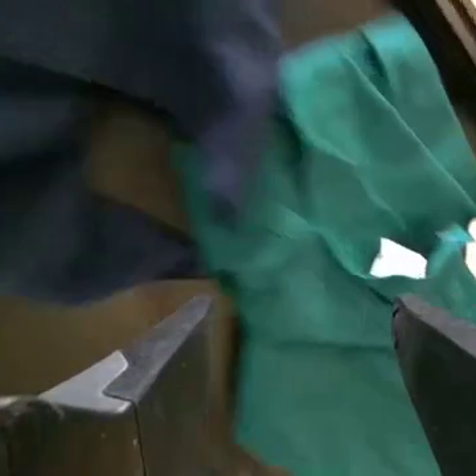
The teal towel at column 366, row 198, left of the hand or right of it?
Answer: Right
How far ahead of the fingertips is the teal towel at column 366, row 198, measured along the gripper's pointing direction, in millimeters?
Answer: ~142 mm
